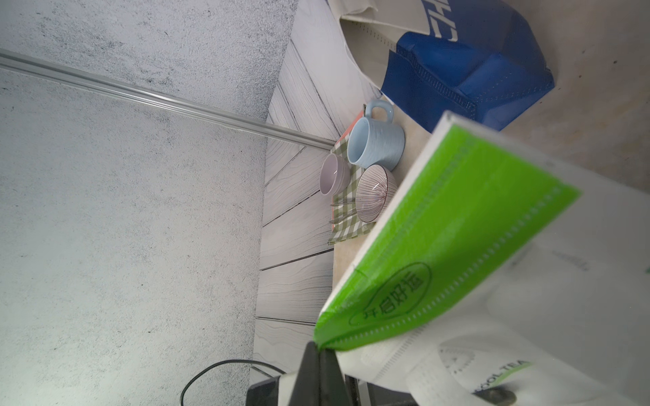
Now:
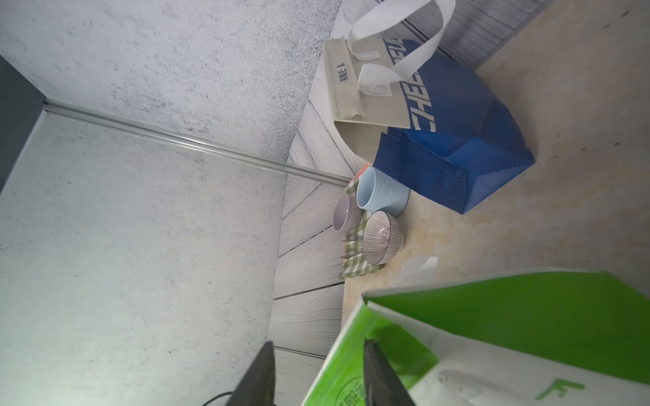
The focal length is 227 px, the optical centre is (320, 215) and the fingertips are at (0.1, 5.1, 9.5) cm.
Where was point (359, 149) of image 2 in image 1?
[366, 67]
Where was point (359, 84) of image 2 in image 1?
out of view
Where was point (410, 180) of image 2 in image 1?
[418, 112]
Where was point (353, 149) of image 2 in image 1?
[360, 66]
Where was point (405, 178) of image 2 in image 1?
[414, 109]
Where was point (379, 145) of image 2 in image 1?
[388, 66]
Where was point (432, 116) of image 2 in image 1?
[453, 22]
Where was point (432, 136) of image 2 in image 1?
[447, 56]
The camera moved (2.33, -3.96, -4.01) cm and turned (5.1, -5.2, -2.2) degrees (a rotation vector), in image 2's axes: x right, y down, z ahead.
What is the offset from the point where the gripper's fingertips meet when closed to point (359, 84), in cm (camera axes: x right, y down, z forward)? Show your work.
Match in image 1: out of view, so can't triangulate
Depth by eye ≈ 24.4 cm
Right of the camera ≈ 4.1 cm
Down from the camera ≈ -13.1 cm
Offset = (right, down, depth) - fingertips = (4.1, -13.1, 24.4) - (0.1, 5.1, 9.5) = (4.0, -18.2, 14.9) cm
Between the fingers? no
